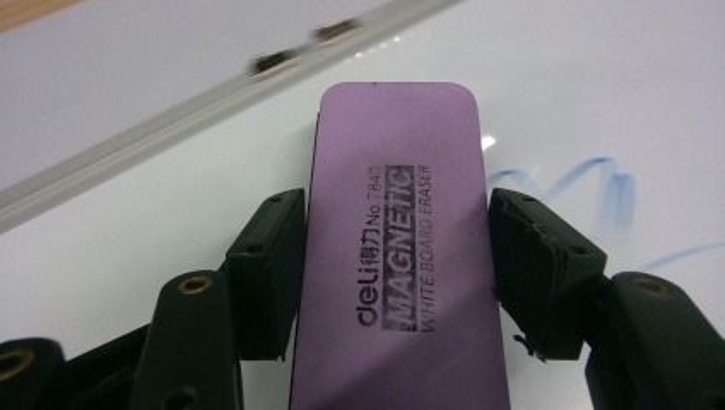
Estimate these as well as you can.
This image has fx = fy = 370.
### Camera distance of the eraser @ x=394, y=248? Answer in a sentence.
The estimated depth of the eraser @ x=394, y=248 from the camera is 88 mm.

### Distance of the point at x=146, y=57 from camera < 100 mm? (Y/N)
N

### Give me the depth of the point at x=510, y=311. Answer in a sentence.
The z-distance from the camera to the point at x=510, y=311 is 81 mm.

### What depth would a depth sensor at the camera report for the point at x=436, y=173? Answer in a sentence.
As far as I can tell, the point at x=436, y=173 is 96 mm from the camera.

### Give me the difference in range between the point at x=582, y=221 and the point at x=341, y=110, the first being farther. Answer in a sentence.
The extra depth of the point at x=582, y=221 over the point at x=341, y=110 is 24 mm.

